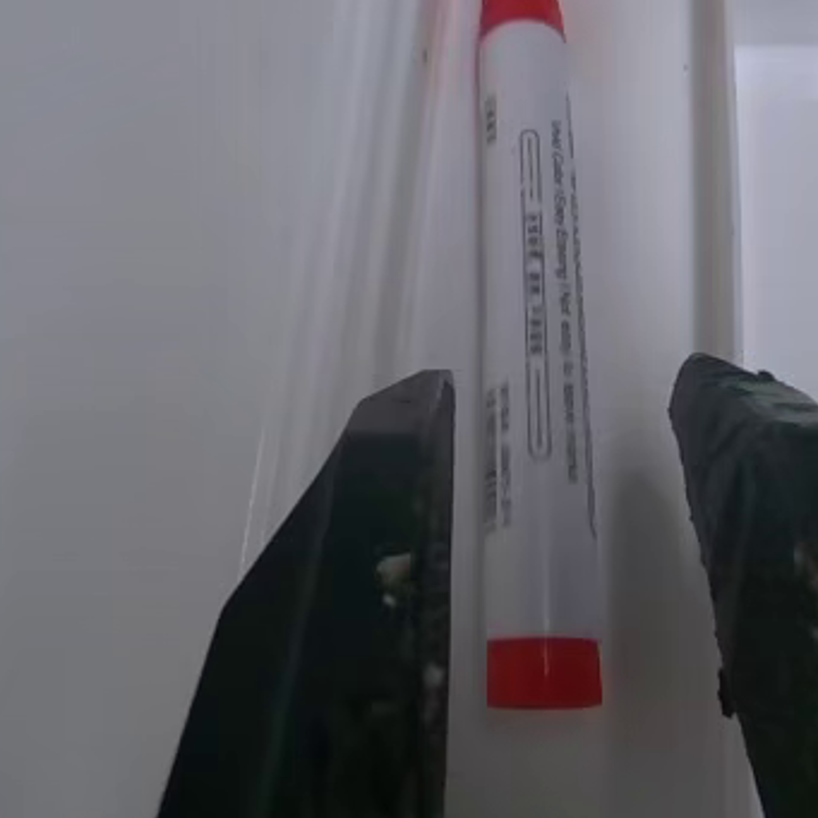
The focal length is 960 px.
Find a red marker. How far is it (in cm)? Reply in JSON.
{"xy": [538, 468], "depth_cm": 12.0}
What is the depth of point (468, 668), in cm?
11.8
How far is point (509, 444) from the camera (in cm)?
12.2
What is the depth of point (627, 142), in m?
0.144
